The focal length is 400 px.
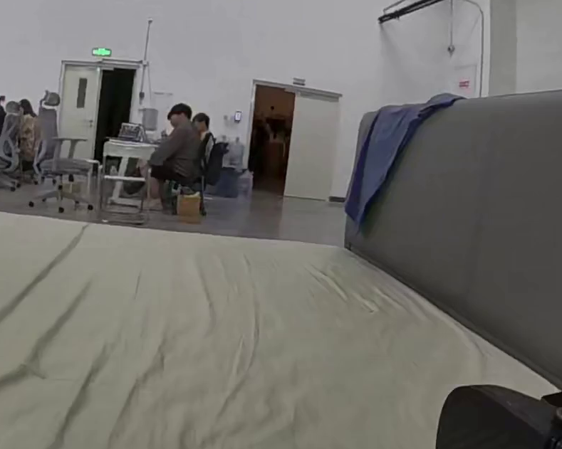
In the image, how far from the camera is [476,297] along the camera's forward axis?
2.672 ft

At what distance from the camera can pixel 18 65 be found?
581.3 centimetres

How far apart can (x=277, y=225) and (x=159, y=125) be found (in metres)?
3.274

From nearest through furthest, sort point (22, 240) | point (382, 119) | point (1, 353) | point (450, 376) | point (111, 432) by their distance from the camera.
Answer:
point (111, 432) < point (1, 353) < point (450, 376) < point (22, 240) < point (382, 119)

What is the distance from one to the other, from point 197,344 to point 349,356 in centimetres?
25.3

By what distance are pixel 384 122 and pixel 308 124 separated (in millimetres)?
6362

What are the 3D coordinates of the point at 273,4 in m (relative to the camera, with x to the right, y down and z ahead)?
(-0.024, -4.048, 6.787)

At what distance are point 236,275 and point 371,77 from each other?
741.9 centimetres

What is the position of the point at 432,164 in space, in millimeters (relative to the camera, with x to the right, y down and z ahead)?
(394, -148, 1000)

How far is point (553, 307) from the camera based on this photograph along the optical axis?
2.024 ft

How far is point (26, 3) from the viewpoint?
18.364ft

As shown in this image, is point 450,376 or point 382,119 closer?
point 450,376

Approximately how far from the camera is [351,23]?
7205 millimetres

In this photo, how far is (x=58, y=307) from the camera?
0.635m

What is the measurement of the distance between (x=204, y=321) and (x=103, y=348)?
0.205 meters

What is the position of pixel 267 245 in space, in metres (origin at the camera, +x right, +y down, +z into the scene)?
(-0.046, 0.071, 1.396)

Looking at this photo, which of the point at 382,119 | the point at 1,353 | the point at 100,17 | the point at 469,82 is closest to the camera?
the point at 1,353

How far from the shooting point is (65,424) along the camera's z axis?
367 millimetres

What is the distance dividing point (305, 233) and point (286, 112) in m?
3.495

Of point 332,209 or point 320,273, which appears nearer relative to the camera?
point 320,273

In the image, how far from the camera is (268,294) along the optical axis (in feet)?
2.966

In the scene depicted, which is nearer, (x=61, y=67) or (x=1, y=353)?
(x=1, y=353)

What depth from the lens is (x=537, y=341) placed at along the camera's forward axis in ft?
2.090
